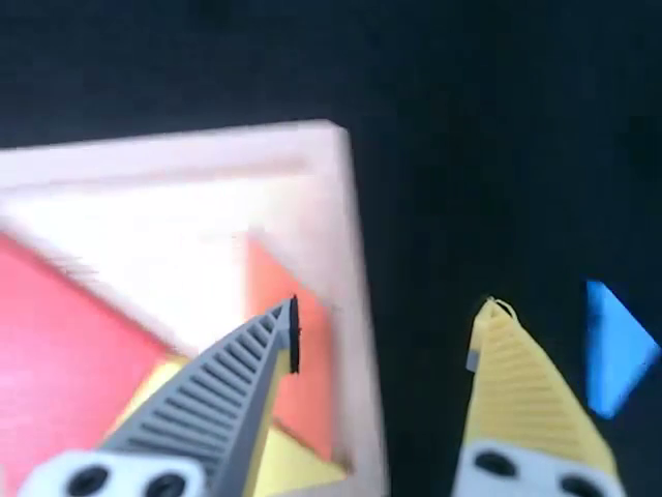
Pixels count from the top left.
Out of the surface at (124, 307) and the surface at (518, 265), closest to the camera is the surface at (124, 307).
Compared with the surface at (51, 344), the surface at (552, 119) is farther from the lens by three centimetres.
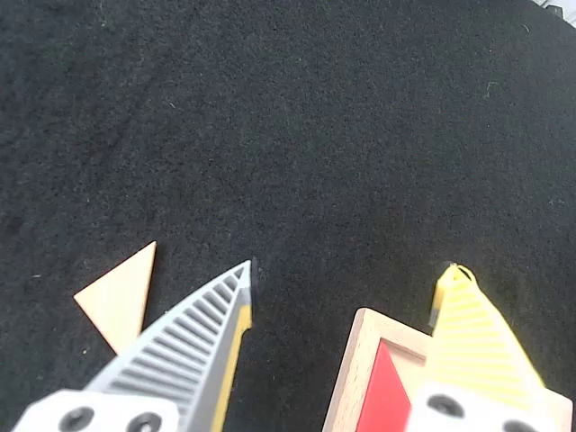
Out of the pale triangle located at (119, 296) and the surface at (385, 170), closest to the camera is the pale triangle located at (119, 296).
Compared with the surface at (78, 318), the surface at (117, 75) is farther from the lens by three centimetres.
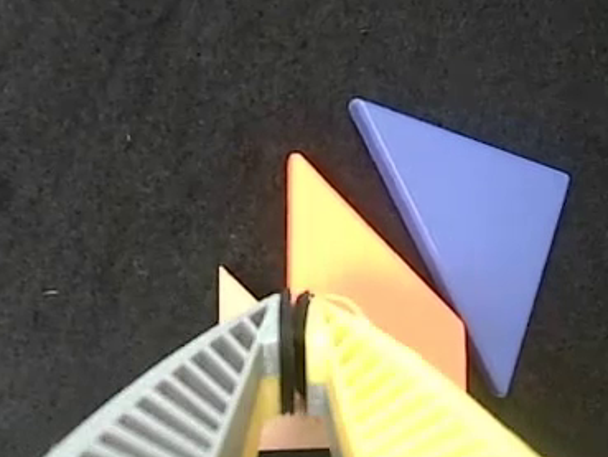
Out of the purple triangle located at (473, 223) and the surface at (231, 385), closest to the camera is the surface at (231, 385).
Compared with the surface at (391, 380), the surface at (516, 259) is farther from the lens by four centimetres.
